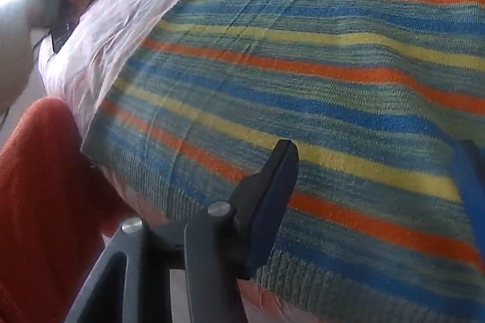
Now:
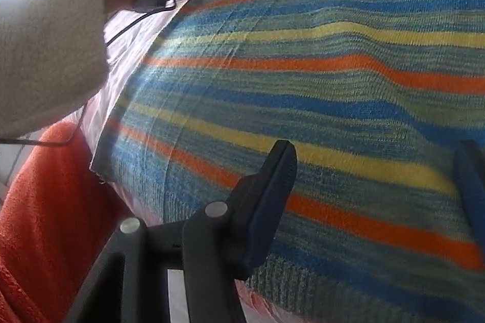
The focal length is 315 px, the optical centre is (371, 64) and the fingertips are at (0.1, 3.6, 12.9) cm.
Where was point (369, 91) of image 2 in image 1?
[401, 106]
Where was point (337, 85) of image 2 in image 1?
[367, 96]
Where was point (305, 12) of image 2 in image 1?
[328, 17]
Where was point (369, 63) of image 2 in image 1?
[400, 77]
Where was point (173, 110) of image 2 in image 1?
[181, 101]
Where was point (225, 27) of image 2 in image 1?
[239, 20]
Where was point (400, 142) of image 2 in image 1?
[430, 156]
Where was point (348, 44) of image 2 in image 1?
[378, 57]
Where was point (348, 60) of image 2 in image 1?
[379, 73]
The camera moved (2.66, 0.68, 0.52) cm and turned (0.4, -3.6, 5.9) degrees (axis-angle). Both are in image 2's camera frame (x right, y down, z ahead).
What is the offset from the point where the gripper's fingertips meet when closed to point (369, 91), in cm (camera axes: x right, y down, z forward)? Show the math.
Match in image 1: (401, 106)
Lens distortion: small
Without the rotation = (401, 106) rotated by (-0.4, 3.6, -5.9) degrees = (425, 104)
Disparity in x = 425 - 369 = 56 px
Pixels from centre = 425 - 371 = 54 px
Depth = (focal length × move right - pixels from centre × move ahead) / disparity = (315 × 2.66 - 54 × 0.52) / 56 = (837.9 - 28.08) / 56 = 809.82 / 56 = 14.5 cm
Right of the camera = (x - centre x) × depth / focal length = (369 - 371) × 14.5 / 315 = -0.1 cm
Down from the camera = (y - centre y) × depth / focal length = (91 - 64) × 14.5 / 315 = 1.2 cm
From the fingertips = (right, down, depth) - fingertips = (-0.1, 1.2, 14.5) - (0.1, 3.6, 12.9) = (-0.2, -2.4, 1.6) cm
Would closing now pinch that exact spot? no
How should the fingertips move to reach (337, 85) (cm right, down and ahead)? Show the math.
Match in image 1: (367, 96)
Lens distortion: small
Without the rotation = (367, 96) rotated by (-0.4, 3.6, -5.9) degrees = (390, 97)
Disparity in x = 390 - 337 = 53 px
Pixels from centre = 390 - 371 = 19 px
Depth = (focal length × move right - pixels from centre × move ahead) / disparity = (315 × 2.66 - 19 × 0.52) / 53 = (837.9 - 9.88) / 53 = 828.02 / 53 = 15.6 cm
Right of the camera = (x - centre x) × depth / focal length = (337 - 371) × 15.6 / 315 = -1.7 cm
Down from the camera = (y - centre y) × depth / focal length = (85 - 64) × 15.6 / 315 = 1.0 cm
From the fingertips = (right, down, depth) - fingertips = (-1.7, 1.0, 15.6) - (0.1, 3.6, 12.9) = (-1.8, -2.6, 2.7) cm
Would closing now pinch that exact spot? no
